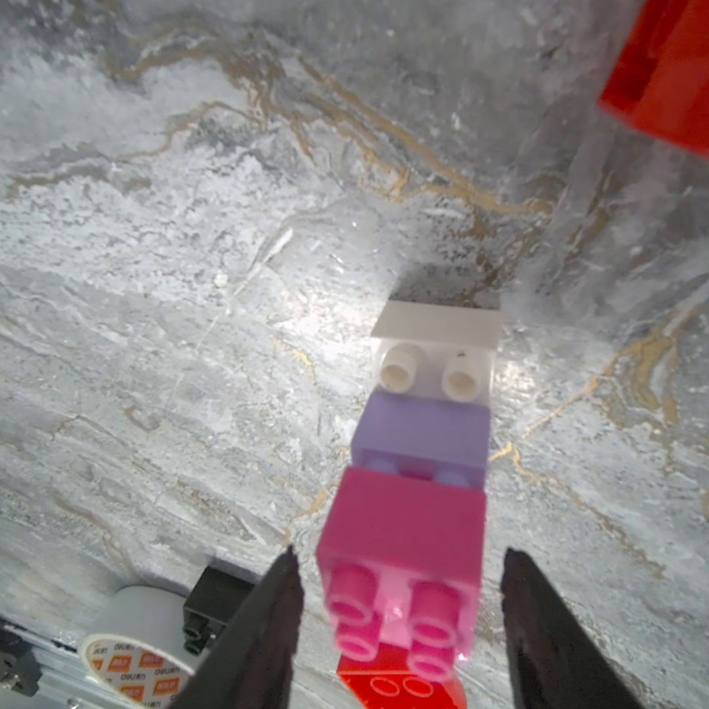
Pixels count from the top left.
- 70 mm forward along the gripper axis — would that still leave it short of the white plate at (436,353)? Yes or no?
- no
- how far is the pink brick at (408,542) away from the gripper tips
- 19 mm
